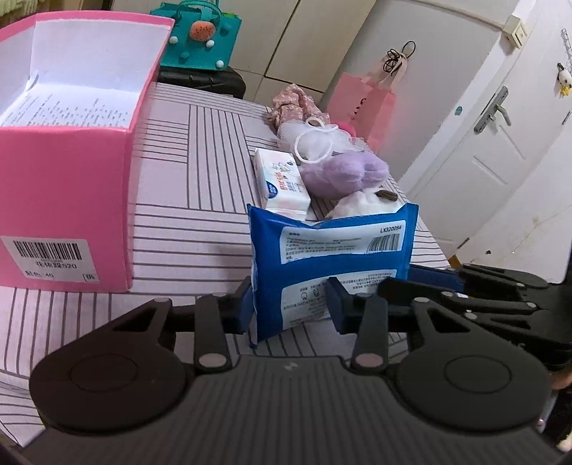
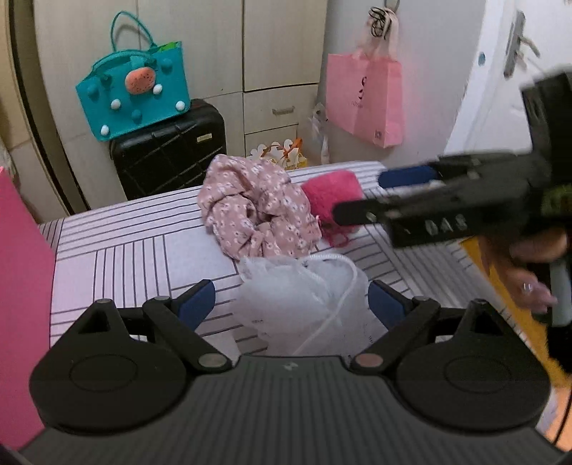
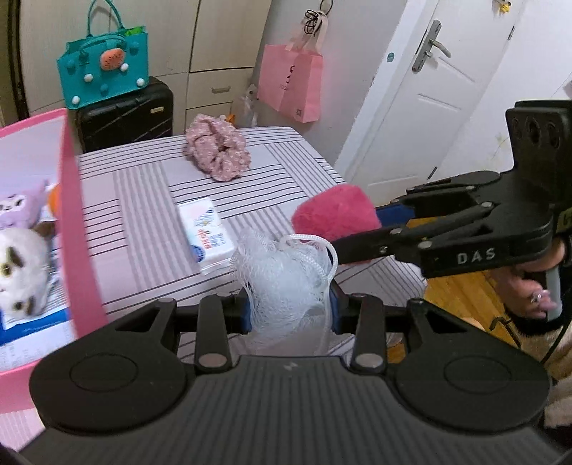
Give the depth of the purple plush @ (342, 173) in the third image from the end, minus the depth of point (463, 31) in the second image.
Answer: -20.4 centimeters.
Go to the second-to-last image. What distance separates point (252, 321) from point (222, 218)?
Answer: 8.3 centimeters.
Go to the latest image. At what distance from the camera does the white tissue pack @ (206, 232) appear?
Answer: 27.2 centimeters.
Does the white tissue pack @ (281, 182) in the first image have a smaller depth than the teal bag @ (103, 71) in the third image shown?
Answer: Yep.
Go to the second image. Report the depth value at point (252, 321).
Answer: 13.6 centimeters.
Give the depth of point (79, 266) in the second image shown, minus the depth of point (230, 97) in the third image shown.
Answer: -102.4 centimeters.
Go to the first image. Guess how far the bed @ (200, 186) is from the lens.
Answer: 22.6 centimeters.
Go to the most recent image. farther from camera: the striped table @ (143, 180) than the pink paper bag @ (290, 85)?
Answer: Nope.
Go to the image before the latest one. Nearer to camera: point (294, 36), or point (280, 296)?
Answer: Point (280, 296).
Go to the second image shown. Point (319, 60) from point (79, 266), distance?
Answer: 109.1 centimeters.
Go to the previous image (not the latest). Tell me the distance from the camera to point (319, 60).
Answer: 95.8 centimeters.
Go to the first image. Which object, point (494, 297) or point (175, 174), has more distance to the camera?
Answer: Point (175, 174).
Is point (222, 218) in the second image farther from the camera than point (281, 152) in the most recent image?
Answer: Nope.
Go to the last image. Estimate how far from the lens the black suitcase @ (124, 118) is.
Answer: 70.4 centimeters.
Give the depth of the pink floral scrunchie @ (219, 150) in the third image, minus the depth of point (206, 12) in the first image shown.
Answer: -22.9 centimeters.
